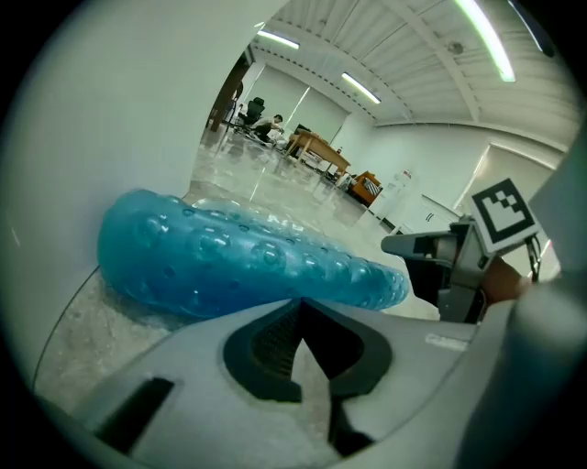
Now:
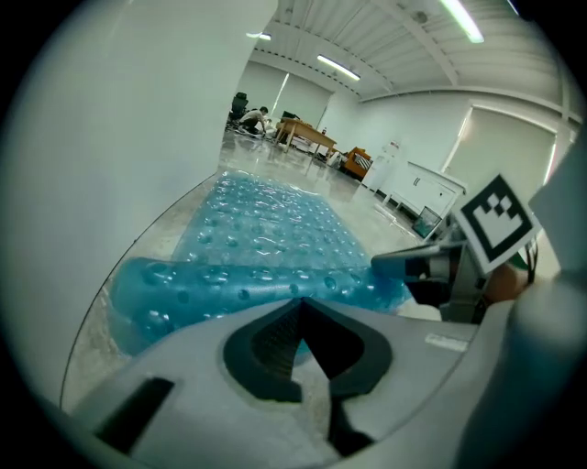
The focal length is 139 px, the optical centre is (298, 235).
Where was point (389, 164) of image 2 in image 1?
[399, 193]
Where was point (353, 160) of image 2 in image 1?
[362, 184]
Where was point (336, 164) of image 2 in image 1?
[344, 186]
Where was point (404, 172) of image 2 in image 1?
[414, 204]
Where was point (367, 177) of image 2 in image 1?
[375, 203]
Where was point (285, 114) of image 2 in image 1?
[300, 126]
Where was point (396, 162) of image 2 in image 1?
[407, 192]
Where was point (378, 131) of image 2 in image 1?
[391, 158]
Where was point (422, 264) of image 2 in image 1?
on the gripper
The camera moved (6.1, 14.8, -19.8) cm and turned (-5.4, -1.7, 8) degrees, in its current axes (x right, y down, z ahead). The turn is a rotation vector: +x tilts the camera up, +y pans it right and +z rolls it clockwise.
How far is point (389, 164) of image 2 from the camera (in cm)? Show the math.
Same point in image 1: (399, 193)
Lens distortion: too large to triangulate
Depth by eye ≈ 246.5 cm
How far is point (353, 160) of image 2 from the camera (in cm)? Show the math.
Same point in image 1: (362, 184)
Lens distortion: too large to triangulate
Depth by eye ≈ 288.2 cm
